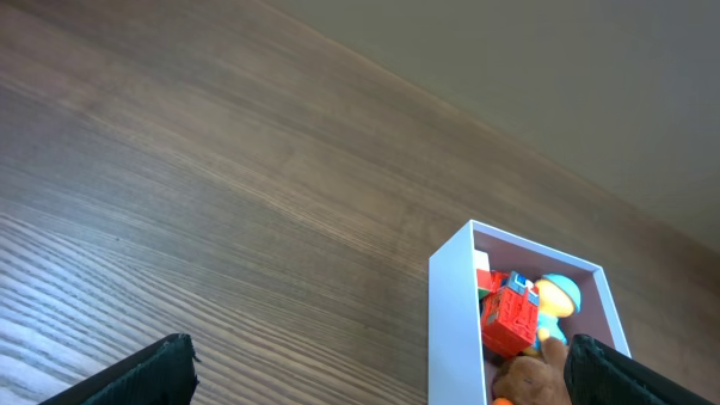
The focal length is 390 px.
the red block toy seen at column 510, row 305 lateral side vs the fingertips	right
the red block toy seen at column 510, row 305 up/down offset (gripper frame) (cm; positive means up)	-18.5
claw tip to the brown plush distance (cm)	32.9
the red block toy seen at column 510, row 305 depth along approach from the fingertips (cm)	24.6
